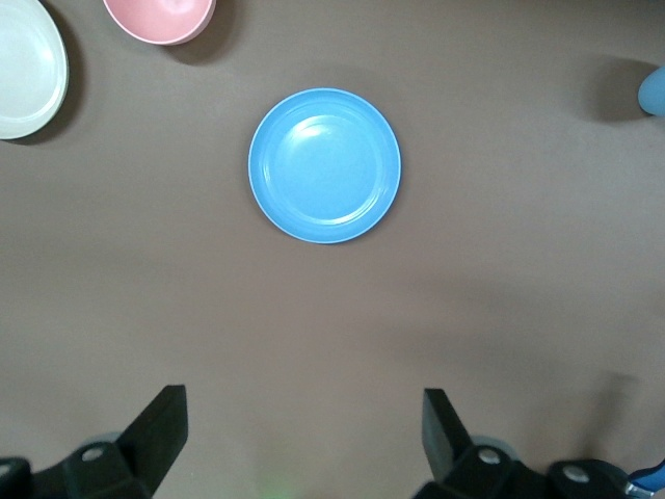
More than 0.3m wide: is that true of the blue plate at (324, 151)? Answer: no
